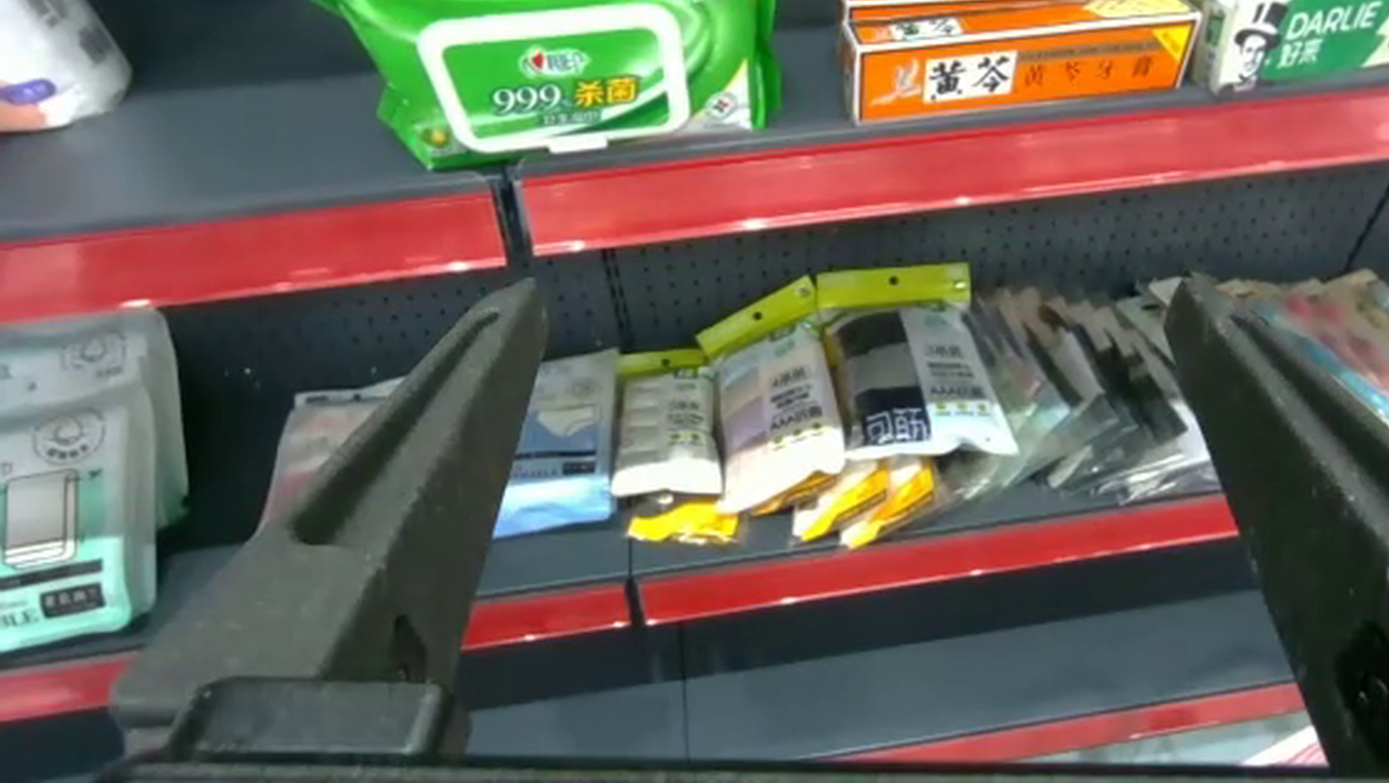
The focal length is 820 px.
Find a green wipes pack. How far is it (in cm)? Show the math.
Location: (570, 35)
Endpoints: (375, 57), (772, 5)
Size in the image = sqrt((772 - 375)^2 + (57 - 5)^2) = 400 px
Actual size ≈ 18.6 cm
Distance from the camera = focal length * actual size / size in the image = 820 * 18.6 / 400 = 38.1 cm
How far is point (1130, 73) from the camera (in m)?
0.439
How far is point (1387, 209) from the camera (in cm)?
91.9
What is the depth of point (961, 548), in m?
0.707
